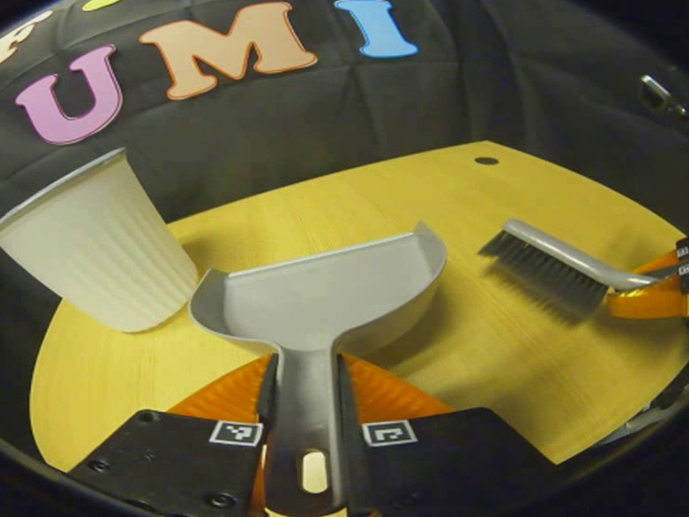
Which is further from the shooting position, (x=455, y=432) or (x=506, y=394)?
(x=506, y=394)

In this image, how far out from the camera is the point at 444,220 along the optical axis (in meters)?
0.445

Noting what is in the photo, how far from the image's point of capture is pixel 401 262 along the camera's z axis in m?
0.267

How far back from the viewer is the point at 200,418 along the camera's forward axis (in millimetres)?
70

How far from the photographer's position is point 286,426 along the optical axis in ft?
0.317

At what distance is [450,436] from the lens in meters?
0.066

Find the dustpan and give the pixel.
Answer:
(322, 300)

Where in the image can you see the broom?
[551,258]

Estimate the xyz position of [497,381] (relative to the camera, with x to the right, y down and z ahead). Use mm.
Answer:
(137, 121, 215)

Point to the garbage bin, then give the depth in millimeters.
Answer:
(97, 249), 234 millimeters

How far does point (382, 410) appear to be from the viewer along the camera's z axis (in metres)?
0.092

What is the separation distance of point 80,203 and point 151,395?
248 mm

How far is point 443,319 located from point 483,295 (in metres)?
0.059

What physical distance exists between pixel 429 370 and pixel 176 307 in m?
0.323

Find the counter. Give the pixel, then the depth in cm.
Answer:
(518, 356), 23.1 cm

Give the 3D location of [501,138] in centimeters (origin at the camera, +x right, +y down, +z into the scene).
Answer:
(48.4, -39.8, 74.3)

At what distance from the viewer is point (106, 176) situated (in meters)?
0.220

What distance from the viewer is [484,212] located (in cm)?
44.5

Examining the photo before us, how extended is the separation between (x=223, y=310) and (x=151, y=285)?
14.0 centimetres

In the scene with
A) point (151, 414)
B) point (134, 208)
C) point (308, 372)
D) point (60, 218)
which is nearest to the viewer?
point (151, 414)

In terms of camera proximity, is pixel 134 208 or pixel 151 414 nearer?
pixel 151 414
